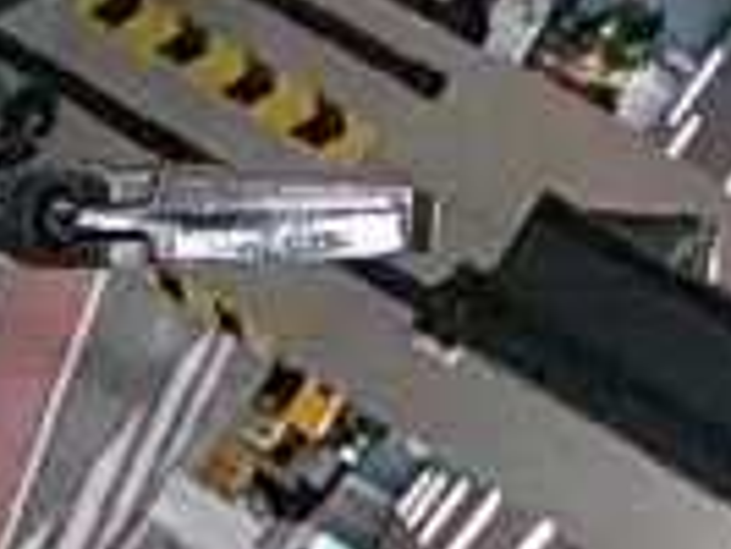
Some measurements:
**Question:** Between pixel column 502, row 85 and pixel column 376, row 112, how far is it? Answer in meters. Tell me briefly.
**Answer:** Close to 0.39m.

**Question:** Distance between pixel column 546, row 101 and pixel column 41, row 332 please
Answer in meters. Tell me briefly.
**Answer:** Best guess: 2.40m.

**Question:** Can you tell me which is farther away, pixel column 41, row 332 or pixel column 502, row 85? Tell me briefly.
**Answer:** It would be pixel column 41, row 332.

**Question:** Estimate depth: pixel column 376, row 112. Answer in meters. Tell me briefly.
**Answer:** Pixel column 376, row 112 sits about 2.85m away.

